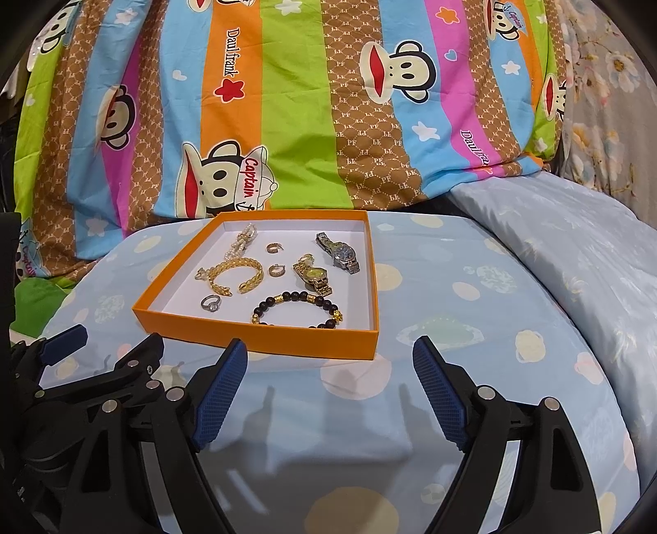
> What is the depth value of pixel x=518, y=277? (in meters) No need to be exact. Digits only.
0.25
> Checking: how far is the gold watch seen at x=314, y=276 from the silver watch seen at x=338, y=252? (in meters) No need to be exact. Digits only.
0.05
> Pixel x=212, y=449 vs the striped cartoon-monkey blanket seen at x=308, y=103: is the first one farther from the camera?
No
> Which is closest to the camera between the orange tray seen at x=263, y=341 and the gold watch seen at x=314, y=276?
orange tray
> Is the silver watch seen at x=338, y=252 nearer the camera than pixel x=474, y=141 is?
Yes
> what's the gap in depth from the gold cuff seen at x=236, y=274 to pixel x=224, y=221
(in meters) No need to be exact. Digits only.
0.08
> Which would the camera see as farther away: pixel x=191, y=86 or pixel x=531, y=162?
pixel x=531, y=162
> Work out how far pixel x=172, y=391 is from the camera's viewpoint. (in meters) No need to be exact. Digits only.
0.07
